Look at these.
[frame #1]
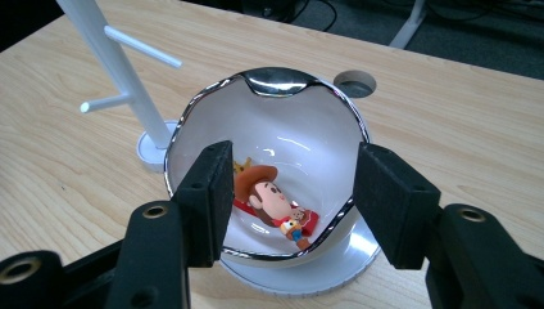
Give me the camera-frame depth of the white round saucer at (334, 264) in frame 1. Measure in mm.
205
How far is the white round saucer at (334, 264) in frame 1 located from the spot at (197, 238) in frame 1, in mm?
156
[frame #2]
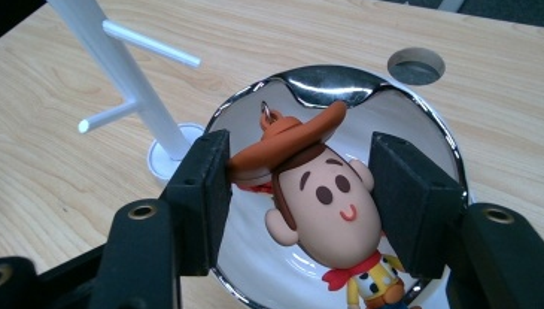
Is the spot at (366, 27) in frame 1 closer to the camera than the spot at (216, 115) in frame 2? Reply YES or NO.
NO
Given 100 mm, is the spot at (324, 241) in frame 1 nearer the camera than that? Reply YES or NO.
NO
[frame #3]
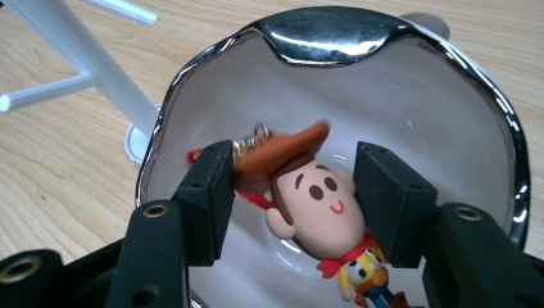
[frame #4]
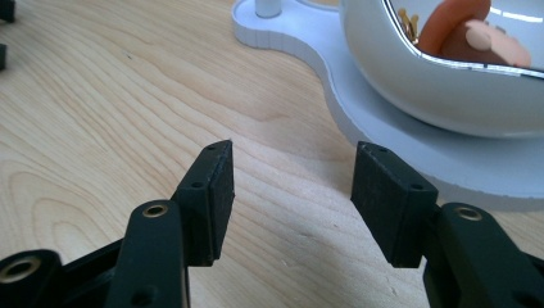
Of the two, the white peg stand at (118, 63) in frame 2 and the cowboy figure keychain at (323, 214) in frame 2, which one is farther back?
white peg stand
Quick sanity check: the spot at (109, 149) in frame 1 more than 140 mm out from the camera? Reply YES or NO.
YES
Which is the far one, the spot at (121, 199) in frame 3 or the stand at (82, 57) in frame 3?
spot at (121, 199) in frame 3
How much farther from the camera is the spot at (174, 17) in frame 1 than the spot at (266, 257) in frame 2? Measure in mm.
272
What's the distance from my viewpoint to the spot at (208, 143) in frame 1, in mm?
221
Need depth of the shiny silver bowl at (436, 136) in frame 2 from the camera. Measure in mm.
145
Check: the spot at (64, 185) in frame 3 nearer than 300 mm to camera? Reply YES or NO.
YES
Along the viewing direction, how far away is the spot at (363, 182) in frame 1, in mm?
96
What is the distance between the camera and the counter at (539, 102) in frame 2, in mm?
254
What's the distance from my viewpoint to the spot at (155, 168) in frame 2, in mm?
271
